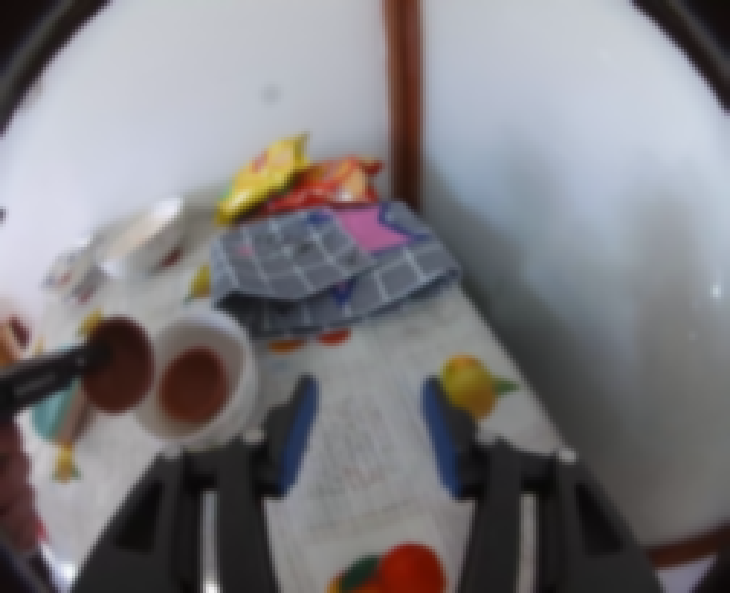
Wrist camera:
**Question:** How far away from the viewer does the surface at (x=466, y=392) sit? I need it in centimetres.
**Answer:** Around 22.5 centimetres.

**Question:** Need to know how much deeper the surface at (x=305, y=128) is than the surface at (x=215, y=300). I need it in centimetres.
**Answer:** Around 24.5 centimetres.

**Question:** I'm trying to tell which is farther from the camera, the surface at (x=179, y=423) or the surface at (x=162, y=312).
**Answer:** The surface at (x=162, y=312).

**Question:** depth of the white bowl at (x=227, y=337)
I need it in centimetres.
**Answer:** Around 21.6 centimetres.

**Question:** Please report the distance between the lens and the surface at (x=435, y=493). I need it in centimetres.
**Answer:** Around 17.0 centimetres.

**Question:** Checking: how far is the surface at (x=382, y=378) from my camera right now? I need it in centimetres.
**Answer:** Around 23.9 centimetres.

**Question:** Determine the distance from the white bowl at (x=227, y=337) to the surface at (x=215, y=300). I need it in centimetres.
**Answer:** Around 3.4 centimetres.

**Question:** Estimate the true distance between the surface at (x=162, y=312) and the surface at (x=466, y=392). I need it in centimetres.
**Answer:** Around 37.6 centimetres.

